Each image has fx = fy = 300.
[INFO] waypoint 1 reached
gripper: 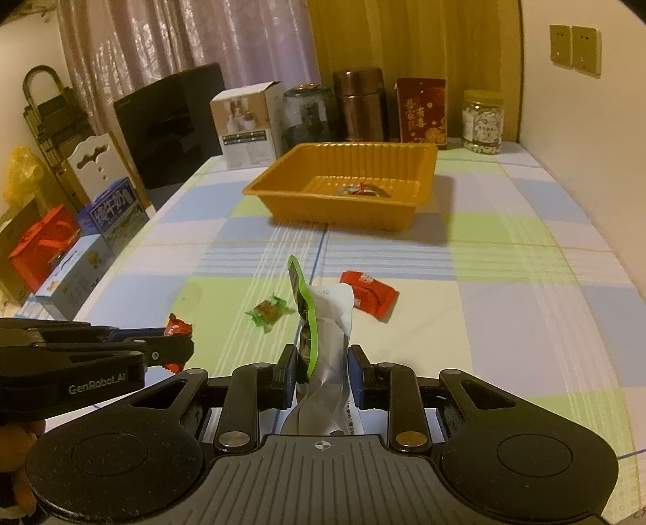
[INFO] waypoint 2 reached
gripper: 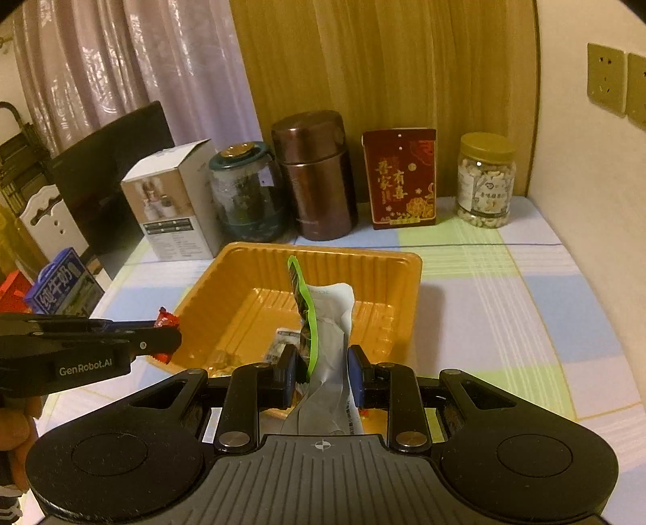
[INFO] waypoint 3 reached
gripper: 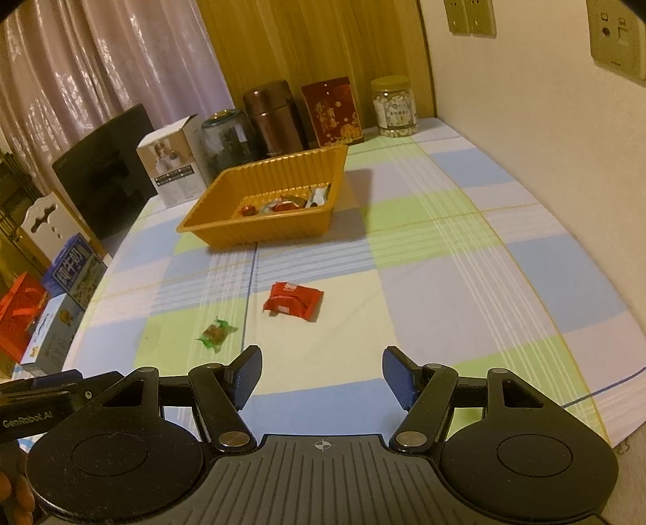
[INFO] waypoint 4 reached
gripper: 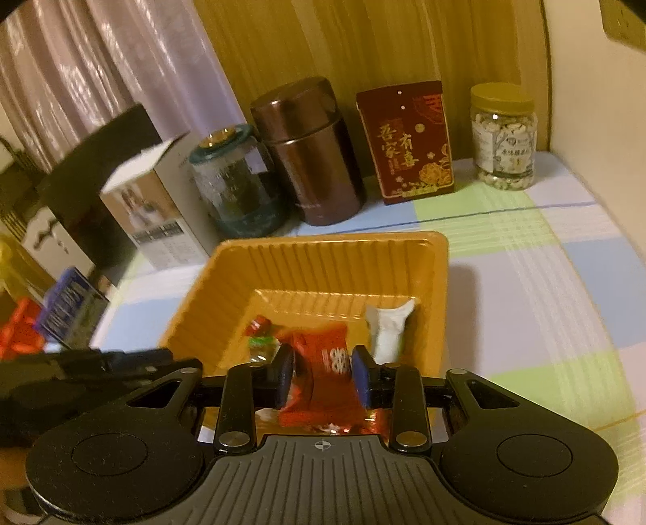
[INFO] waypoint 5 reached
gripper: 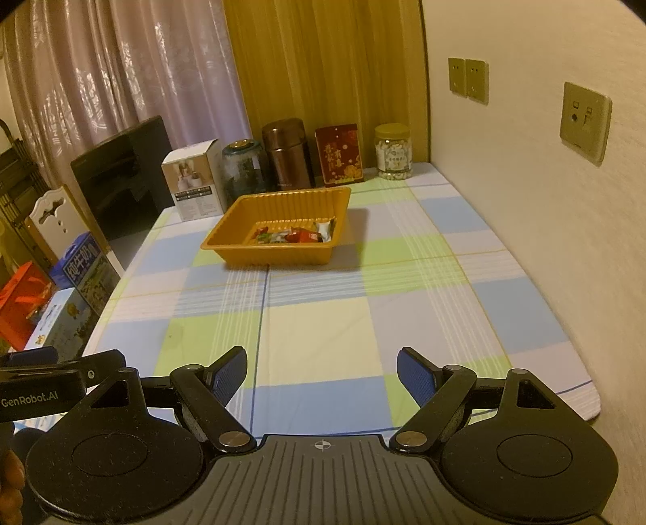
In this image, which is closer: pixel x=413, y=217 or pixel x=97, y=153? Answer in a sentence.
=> Comparing pixel x=413, y=217 with pixel x=97, y=153, the nearer to the camera is pixel x=413, y=217.
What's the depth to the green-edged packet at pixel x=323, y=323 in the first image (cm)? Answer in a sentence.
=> The green-edged packet at pixel x=323, y=323 in the first image appears at a camera distance of 13.8 cm.
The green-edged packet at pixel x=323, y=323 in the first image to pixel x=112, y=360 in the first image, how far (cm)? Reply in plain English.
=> Straight-line distance, the green-edged packet at pixel x=323, y=323 in the first image to pixel x=112, y=360 in the first image: 10.0 cm.
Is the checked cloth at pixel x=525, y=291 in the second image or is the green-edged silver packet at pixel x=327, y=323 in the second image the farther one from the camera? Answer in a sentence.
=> From the camera's viewpoint, the farther of the checked cloth at pixel x=525, y=291 in the second image and the green-edged silver packet at pixel x=327, y=323 in the second image is the checked cloth.
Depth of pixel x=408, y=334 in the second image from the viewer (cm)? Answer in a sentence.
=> The camera's distance to pixel x=408, y=334 in the second image comes out to 26.4 cm.
